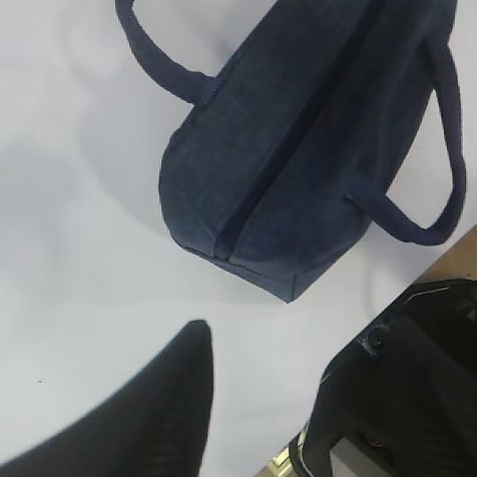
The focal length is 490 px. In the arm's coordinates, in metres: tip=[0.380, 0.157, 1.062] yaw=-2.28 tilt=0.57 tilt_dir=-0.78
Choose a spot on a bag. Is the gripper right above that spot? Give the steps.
Bag: pixel (300, 140)
Spot straight below the gripper: (278, 337)
Error right in the image ≈ 0.008 m
Error up in the image ≈ 0.115 m
Image right, in the arm's axes = (cos(yaw), sin(yaw)) = (cos(-2.28), sin(-2.28)) = (-0.651, -0.759)
Image up, in the arm's axes = (-sin(yaw), cos(yaw)) = (0.759, -0.651)
Move = error right × image right + error up × image up = 0.008 × (-0.651, -0.759) + 0.115 × (0.759, -0.651) = (0.082, -0.081) m
New position = tip + move = (0.380, 0.157) + (0.082, -0.081) = (0.462, 0.076) m
Length of the move = √(0.082² + (-0.081)²) = 0.115 m
Lined up (within 0.02 m)? 0.115 ≥ 0.02, so no
